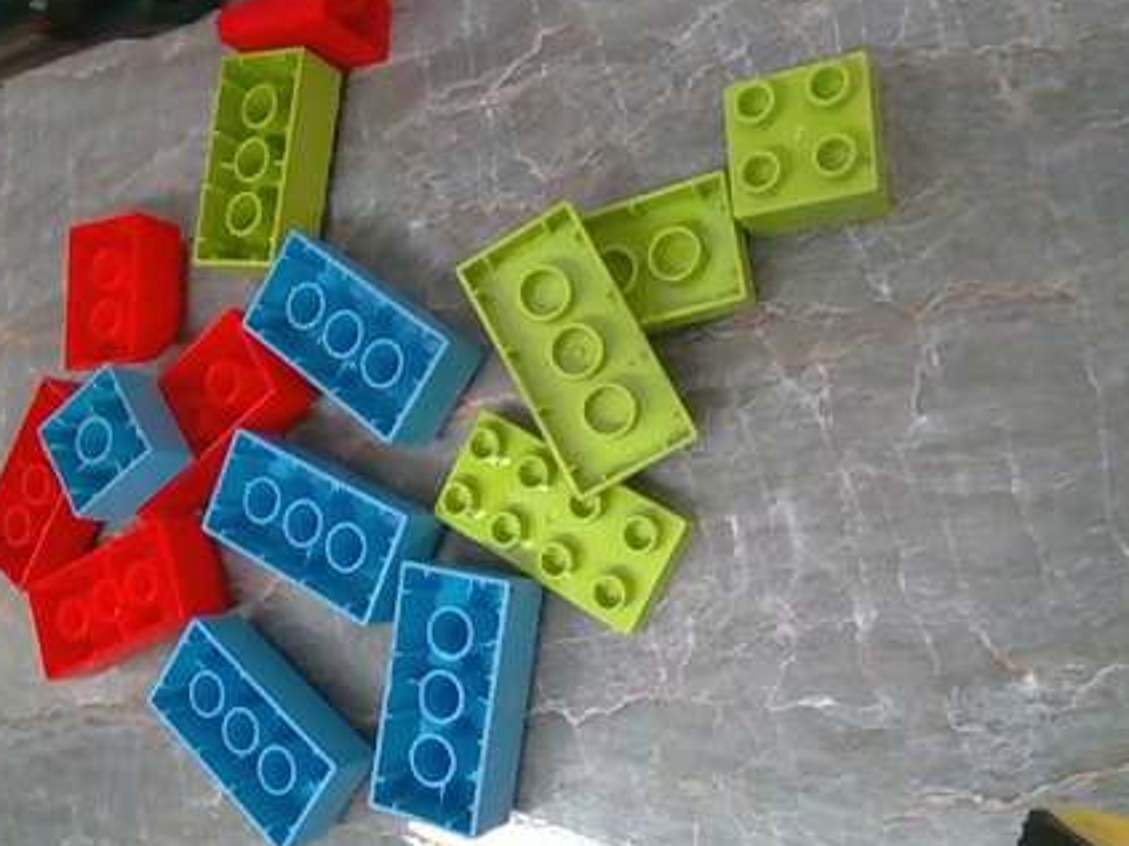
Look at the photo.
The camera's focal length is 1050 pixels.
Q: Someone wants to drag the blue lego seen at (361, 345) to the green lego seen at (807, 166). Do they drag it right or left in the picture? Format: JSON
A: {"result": "right"}
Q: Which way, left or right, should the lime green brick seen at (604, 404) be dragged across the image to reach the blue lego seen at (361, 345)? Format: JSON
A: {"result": "left"}
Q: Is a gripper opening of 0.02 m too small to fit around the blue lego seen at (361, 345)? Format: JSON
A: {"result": true}
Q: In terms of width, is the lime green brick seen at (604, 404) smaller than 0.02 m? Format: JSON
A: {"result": false}
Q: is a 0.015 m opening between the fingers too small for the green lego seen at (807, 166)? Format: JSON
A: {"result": true}
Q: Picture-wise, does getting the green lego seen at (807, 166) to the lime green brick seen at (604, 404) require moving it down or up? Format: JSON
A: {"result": "down"}
